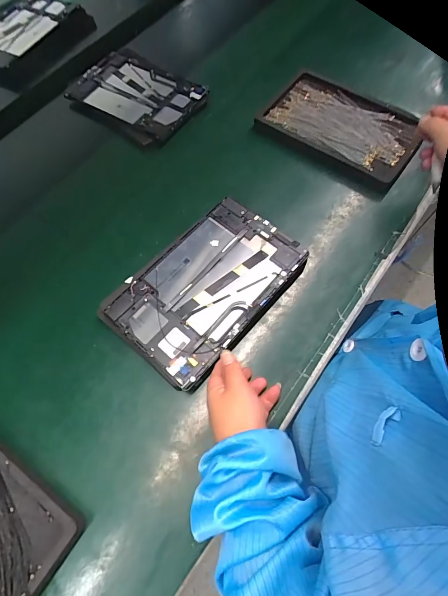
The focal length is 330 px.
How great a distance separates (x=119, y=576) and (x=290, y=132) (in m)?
0.62

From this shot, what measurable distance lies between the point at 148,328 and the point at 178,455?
0.15 metres

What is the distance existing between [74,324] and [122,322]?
93 mm

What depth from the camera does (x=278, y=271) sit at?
0.43 m

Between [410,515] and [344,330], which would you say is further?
[344,330]

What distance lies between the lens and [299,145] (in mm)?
530

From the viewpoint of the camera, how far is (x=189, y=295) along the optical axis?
0.43 m

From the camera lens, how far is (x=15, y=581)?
323 mm

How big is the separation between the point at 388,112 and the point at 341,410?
488mm

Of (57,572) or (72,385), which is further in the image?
(72,385)

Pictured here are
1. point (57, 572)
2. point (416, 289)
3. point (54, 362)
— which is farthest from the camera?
point (416, 289)

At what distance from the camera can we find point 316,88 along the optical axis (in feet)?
1.83

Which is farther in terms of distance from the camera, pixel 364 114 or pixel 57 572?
pixel 364 114

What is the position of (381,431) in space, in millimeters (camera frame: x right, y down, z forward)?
(111, 94, 231)

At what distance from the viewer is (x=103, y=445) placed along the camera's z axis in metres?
0.38

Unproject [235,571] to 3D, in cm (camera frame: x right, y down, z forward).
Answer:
(0.9, 21.7, 26.1)

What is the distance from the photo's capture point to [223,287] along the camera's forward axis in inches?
17.02

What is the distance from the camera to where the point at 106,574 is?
329 mm

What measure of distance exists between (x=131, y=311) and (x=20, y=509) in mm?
242

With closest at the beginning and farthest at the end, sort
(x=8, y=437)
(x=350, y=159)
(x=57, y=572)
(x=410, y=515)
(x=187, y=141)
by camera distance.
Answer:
(x=410, y=515) → (x=57, y=572) → (x=8, y=437) → (x=350, y=159) → (x=187, y=141)

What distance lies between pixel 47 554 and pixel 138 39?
920 mm

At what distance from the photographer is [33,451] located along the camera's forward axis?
382mm

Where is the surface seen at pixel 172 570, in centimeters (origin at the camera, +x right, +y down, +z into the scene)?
(-5.1, 27.2, 32.8)
